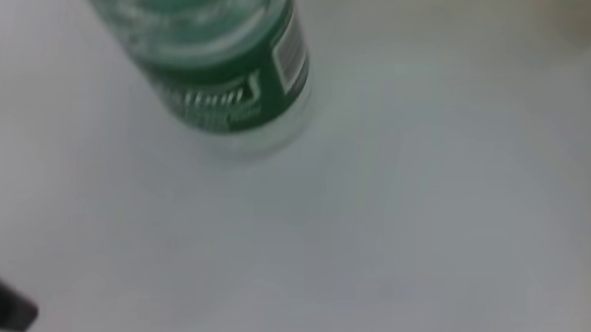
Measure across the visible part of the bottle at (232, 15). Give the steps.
Actual size ≈ 5.4 cm
Opposite edges: (119, 41), (295, 2)
Size in pixels = √((295 − 119)² + (41 − 2)²) = 180 px
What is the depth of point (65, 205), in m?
0.286
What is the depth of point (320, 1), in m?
0.312
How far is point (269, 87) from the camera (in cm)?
24.0
